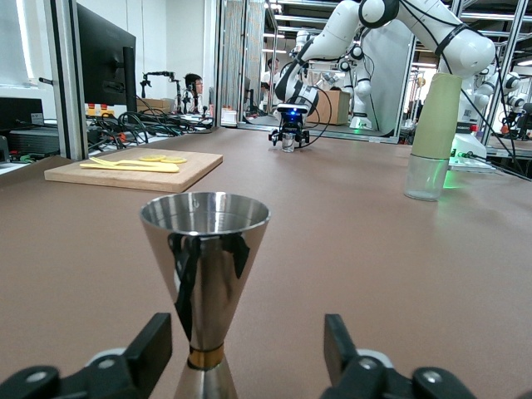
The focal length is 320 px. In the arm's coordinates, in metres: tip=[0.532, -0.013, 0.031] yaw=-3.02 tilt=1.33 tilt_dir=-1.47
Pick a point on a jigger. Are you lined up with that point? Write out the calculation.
Jigger: at (204, 234)
Where the gripper would land if lowered vertically: (245, 391)
Error right in the image ≈ -0.014 m
Error up in the image ≈ -0.045 m (as if seen from straight overhead; perspective puts the point's pixel above the landing spot)
Image right, in the arm's axes = (cos(yaw), sin(yaw)) = (cos(-3.02), sin(-3.02)) = (-0.993, -0.121)
Image up, in the arm's axes = (-sin(yaw), cos(yaw)) = (0.121, -0.993)
Move = error right × image right + error up × image up = -0.014 × (-0.993, -0.121) + (-0.045) × (0.121, -0.993) = (0.008, 0.046) m
Target = tip + move = (0.532, -0.013) + (0.008, 0.046) = (0.540, 0.033) m
Distance to move = √(0.008² + 0.046²) = 0.047 m
Lined up (within 0.02 m)? 0.047 ≥ 0.02, so no
